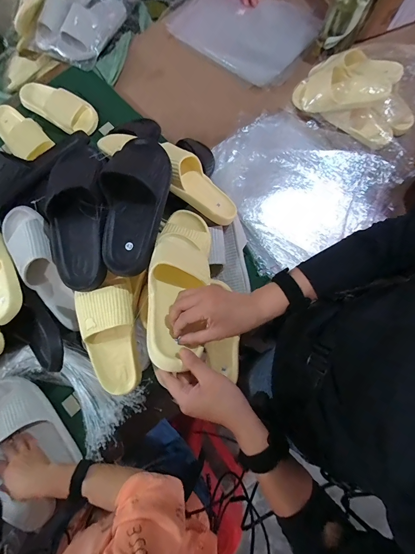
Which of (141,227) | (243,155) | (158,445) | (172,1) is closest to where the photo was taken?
(141,227)

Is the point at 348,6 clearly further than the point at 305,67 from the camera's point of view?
No

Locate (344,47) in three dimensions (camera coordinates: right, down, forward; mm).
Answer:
(383, -642, 782)

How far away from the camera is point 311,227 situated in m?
0.69

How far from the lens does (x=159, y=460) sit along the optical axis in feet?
2.13

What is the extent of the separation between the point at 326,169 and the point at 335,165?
0.02 metres

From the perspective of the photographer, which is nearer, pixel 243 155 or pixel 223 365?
pixel 223 365

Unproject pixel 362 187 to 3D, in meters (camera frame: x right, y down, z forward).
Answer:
(0.391, -0.226, 0.706)

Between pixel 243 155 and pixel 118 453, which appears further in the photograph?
pixel 243 155

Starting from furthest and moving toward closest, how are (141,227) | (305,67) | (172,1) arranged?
(172,1), (305,67), (141,227)

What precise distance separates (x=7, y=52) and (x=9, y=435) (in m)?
1.12

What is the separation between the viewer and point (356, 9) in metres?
0.68

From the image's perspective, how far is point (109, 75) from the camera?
81.2cm

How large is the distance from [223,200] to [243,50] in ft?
2.47

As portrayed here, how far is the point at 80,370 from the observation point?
0.61 metres

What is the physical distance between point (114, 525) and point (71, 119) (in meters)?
0.89

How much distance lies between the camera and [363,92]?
658 mm

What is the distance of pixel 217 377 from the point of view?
365 millimetres

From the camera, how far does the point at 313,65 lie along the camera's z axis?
0.82m

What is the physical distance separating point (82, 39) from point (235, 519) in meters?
1.35

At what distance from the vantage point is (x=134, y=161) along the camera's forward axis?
19.00 inches

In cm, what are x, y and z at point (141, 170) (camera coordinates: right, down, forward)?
(-11.2, -17.9, 47.0)

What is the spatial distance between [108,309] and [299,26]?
1.00m
